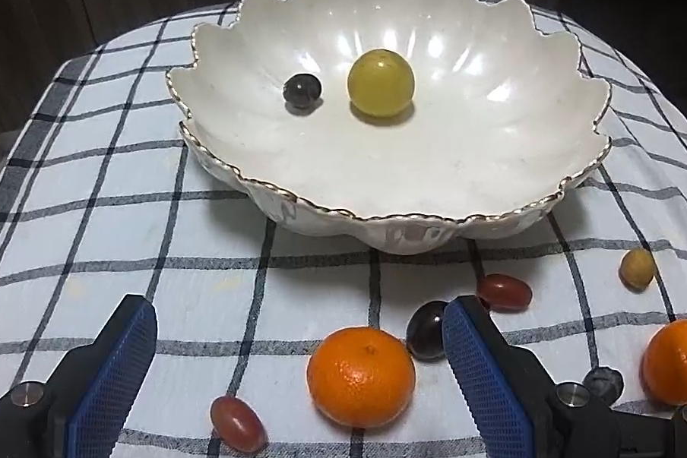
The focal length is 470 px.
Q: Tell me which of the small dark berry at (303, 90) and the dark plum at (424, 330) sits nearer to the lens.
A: The dark plum.
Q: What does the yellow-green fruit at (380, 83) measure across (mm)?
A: Around 47 mm.
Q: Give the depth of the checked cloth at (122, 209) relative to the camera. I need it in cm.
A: Around 28.7 cm.
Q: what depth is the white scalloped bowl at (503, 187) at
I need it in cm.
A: Around 27.0 cm.
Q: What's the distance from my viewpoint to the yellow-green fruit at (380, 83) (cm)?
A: Around 30.5 cm.
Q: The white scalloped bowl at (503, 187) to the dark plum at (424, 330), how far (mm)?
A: Around 117 mm.
